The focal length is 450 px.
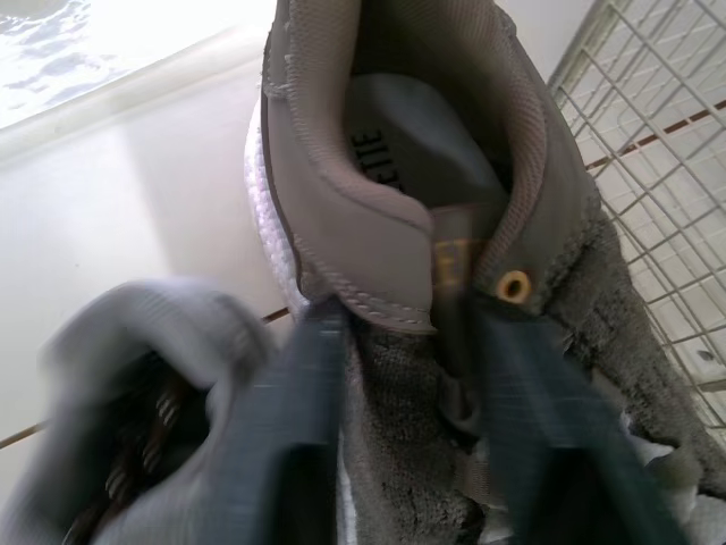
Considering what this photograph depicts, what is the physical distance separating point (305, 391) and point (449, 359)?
0.114ft

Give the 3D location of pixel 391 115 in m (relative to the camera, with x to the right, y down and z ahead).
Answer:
(0.006, -0.039, 0.110)

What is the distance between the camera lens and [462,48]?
9.0 centimetres

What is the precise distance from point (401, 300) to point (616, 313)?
0.047 metres

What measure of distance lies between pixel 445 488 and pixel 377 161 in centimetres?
7.5

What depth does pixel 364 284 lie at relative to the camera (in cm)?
8.9

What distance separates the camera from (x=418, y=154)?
109mm

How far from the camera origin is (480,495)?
92 mm

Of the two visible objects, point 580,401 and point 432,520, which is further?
point 432,520

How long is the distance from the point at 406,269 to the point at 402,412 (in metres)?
0.029

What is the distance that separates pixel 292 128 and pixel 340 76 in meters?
0.016

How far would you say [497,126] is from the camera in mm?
100

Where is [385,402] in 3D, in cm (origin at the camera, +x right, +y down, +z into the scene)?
(0.3, 2.6, 9.1)

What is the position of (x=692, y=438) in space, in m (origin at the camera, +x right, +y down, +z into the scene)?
(0.073, 0.037, 0.100)

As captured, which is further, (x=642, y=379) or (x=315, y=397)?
(x=642, y=379)

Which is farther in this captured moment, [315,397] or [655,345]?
[655,345]

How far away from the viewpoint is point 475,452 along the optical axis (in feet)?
0.300

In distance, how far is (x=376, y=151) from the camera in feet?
0.363

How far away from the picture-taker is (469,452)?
0.301 ft

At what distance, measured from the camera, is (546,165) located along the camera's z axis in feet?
0.295

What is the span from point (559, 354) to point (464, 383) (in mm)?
21
